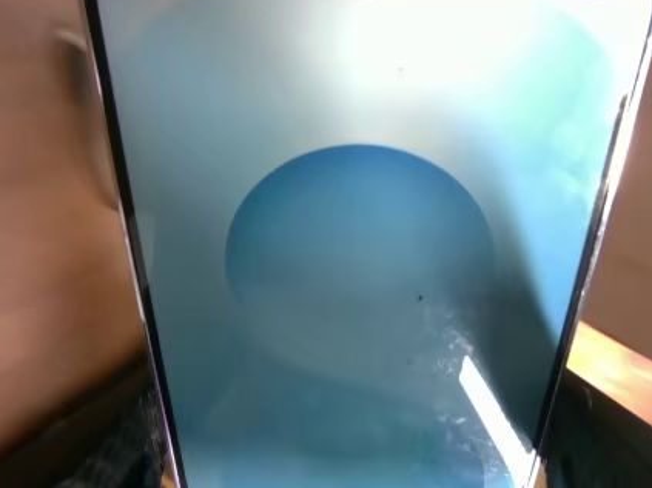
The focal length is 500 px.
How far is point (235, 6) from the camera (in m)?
0.066
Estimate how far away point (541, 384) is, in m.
0.086
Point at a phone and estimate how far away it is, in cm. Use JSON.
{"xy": [369, 86], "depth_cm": 6.9}
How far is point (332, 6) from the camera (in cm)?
6.6
